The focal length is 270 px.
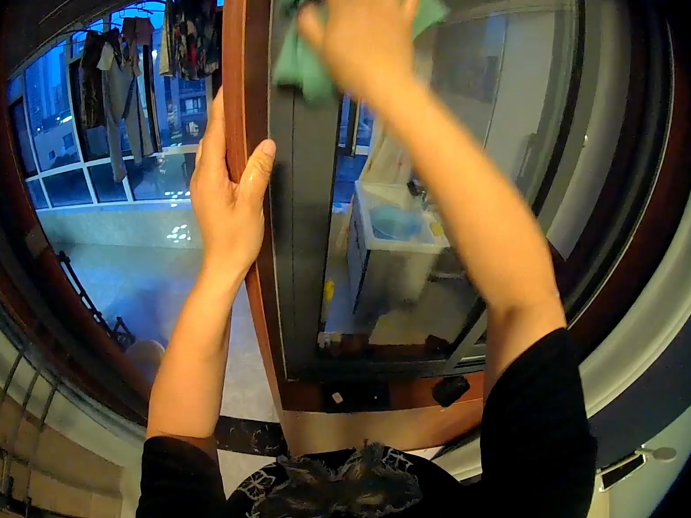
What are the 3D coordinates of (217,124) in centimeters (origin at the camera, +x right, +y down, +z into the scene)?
(-9.4, -10.2, 17.1)

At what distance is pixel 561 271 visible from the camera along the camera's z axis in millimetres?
674

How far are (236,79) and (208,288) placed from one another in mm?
170

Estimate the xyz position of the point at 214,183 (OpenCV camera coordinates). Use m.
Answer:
(-0.097, -0.057, 0.181)

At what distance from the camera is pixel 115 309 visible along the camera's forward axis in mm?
1394

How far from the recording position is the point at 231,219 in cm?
19.0

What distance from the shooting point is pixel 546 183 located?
0.336 meters

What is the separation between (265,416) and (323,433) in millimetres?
500

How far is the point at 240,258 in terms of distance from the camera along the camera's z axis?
0.213m

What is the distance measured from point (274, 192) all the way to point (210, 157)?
0.139m

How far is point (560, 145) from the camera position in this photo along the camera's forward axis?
28.9 centimetres

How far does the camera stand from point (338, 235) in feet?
7.356

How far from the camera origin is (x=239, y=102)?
165 millimetres

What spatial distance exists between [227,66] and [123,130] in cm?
187.8

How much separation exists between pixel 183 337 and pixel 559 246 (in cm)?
99.3

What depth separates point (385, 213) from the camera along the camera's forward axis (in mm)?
1709

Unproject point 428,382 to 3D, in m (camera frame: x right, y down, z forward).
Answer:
(0.214, 0.309, 0.617)
